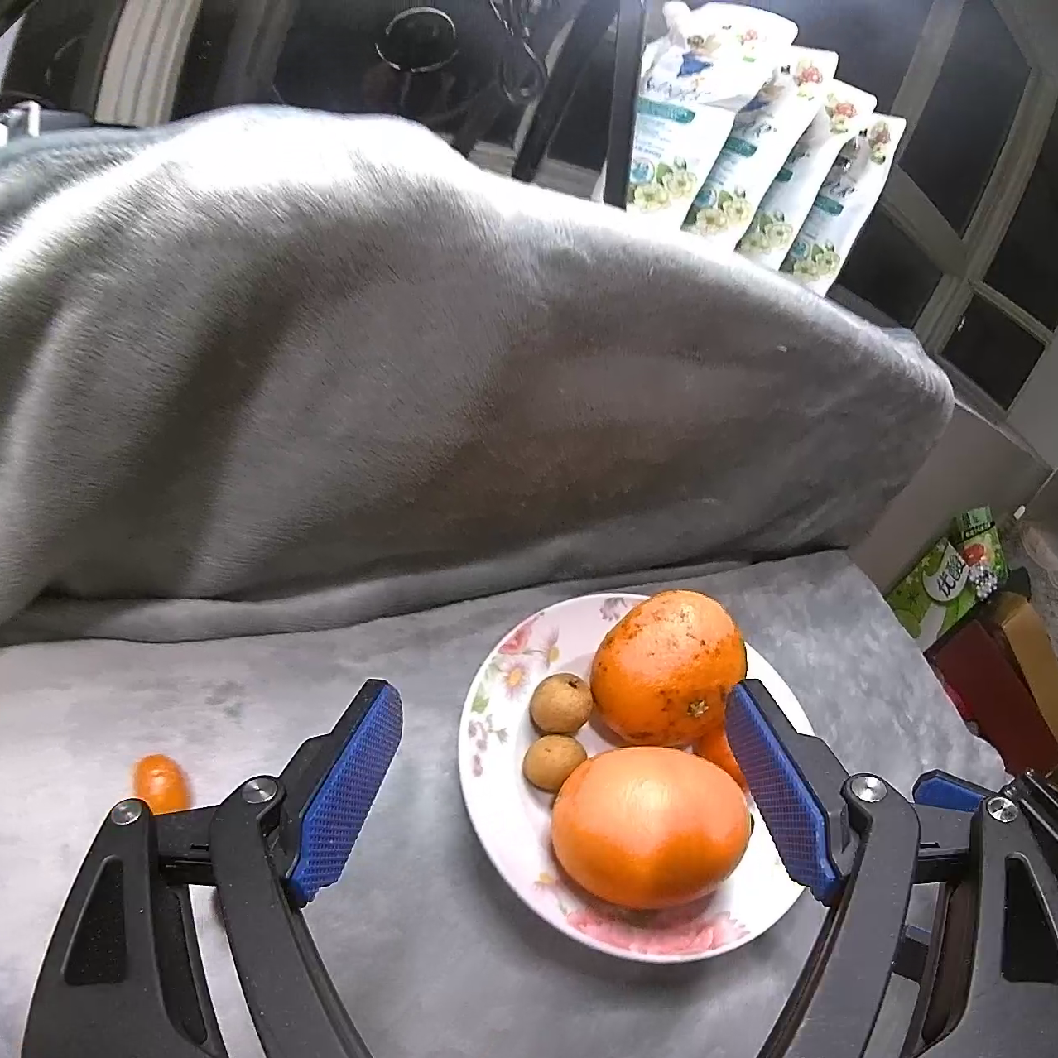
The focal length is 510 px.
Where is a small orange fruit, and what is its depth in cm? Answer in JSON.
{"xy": [667, 666], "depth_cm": 19.2}
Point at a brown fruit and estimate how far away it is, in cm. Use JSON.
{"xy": [562, 700], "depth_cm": 20.1}
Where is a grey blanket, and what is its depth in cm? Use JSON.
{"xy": [244, 372], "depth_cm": 13.9}
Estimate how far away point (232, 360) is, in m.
0.132
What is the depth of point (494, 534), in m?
0.248
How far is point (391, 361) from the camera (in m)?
0.156
